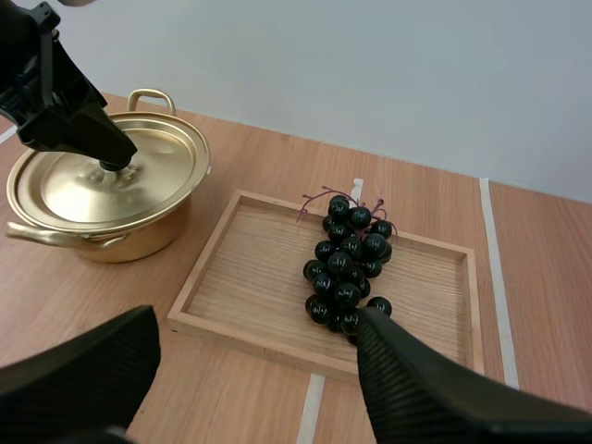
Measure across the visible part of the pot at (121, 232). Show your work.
Actual span ≈ 17.4 cm
Edge pixels: (23, 239), (204, 139)
Span in pixels = sqrt((204 - 23)^2 + (239 - 139)^2) = 207 px
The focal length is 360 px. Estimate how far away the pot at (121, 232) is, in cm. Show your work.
Distance = focal length * actual span / span in pixels = 360 * 17.4 / 207 = 30.3 cm
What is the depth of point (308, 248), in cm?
36.8
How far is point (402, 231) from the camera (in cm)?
37.4
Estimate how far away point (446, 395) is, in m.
0.06
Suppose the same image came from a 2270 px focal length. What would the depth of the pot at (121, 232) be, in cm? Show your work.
Distance = focal length * actual span / span in pixels = 2270 * 17.4 / 207 = 190.8 cm
